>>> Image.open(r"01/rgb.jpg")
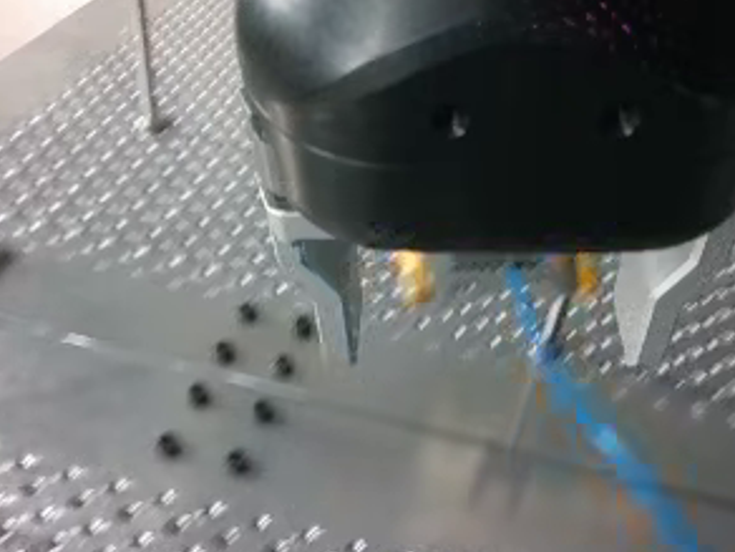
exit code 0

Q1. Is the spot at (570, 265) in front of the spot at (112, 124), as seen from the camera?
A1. Yes.

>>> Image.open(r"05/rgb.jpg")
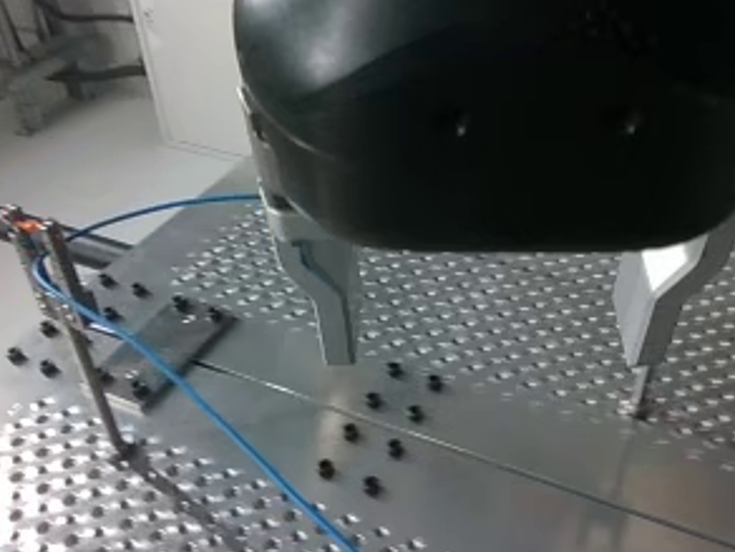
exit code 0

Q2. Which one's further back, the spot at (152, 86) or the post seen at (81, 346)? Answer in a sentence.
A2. In this photo, of the spot at (152, 86) and the post seen at (81, 346), the more distant one is the spot at (152, 86).

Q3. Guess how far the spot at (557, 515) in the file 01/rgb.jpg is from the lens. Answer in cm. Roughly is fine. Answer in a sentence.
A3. The camera sees the spot at (557, 515) in the file 01/rgb.jpg at a depth of 33 centimetres.

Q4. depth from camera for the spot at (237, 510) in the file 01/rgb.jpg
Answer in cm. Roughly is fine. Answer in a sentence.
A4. The distance between the lens and the spot at (237, 510) in the file 01/rgb.jpg is 32 centimetres.

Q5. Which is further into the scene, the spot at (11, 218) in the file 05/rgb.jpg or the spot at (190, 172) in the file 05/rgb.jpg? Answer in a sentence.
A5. Checking the spot at (11, 218) in the file 05/rgb.jpg against the spot at (190, 172) in the file 05/rgb.jpg, the farther from the camera turns out to be the spot at (190, 172) in the file 05/rgb.jpg.

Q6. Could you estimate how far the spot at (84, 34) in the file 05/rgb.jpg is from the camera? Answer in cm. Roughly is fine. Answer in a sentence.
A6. The spot at (84, 34) in the file 05/rgb.jpg is at a depth of 233 centimetres.

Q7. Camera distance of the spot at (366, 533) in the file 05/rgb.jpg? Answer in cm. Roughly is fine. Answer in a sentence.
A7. The spot at (366, 533) in the file 05/rgb.jpg appears at a camera distance of 42 centimetres.

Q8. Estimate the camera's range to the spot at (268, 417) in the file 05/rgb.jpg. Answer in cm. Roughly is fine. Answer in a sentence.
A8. The spot at (268, 417) in the file 05/rgb.jpg lies at roughly 49 centimetres from the camera.

